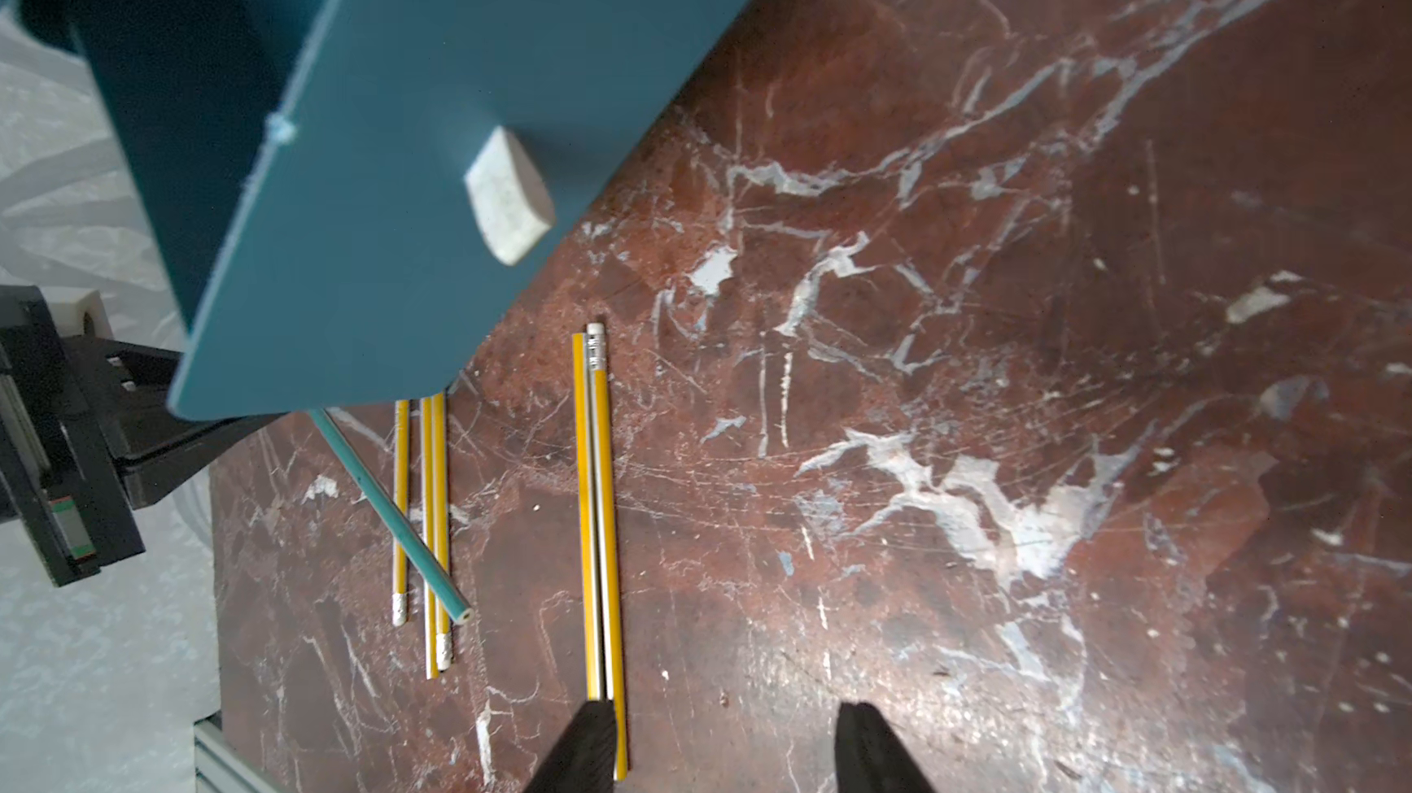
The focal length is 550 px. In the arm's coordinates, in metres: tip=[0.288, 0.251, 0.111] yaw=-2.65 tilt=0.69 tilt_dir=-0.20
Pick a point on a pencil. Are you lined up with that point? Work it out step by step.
Pencil: pixel (397, 594)
Spot straight below the gripper: (895, 562)
Gap right in the picture ≈ -0.293 m
Gap up in the picture ≈ -0.068 m
Picture right, in the arm's axes = (cos(yaw), sin(yaw)) = (cos(-2.65), sin(-2.65)) = (-0.882, -0.472)
Picture up, in the arm's axes = (-sin(yaw), cos(yaw)) = (0.472, -0.882)
Move = gap right × picture right + gap up × picture up = -0.293 × (-0.882, -0.472) + (-0.068) × (0.472, -0.882) = (0.226, 0.198) m
New position = tip + move = (0.288, 0.251) + (0.226, 0.198) = (0.514, 0.449) m
Length of the move = √(0.226² + 0.198²) = 0.300 m
Lined up (within 0.02 m)? 0.300 ≥ 0.02, so no
